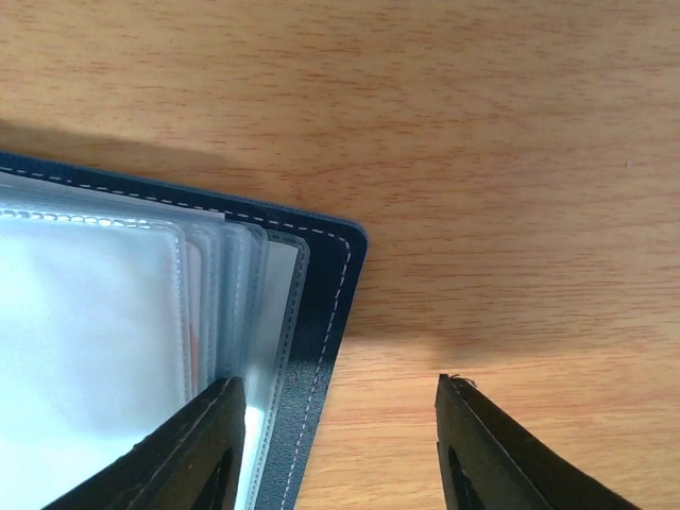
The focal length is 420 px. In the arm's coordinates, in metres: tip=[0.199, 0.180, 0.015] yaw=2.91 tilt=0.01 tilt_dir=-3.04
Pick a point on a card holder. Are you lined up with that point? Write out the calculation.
Card holder: at (305, 254)
Going straight down, the gripper lands at: (339, 375)
Gap right in the image ~ -0.007 m
Gap up in the image ~ 0.034 m
Image right, in the arm's axes = (cos(yaw), sin(yaw)) = (cos(2.91), sin(2.91)) = (-0.973, 0.230)
Image up, in the arm's axes = (-sin(yaw), cos(yaw)) = (-0.230, -0.973)
Move = gap right * image right + gap up * image up = -0.007 * (-0.973, 0.230) + 0.034 * (-0.230, -0.973) = (-0.001, -0.035) m
Target = tip + move = (0.199, 0.180) + (-0.001, -0.035) = (0.198, 0.145) m
Distance to move = sqrt((-0.001)**2 + (-0.035)**2) = 0.035 m
Lined up (within 0.02 m)? 0.035 >= 0.02, so no
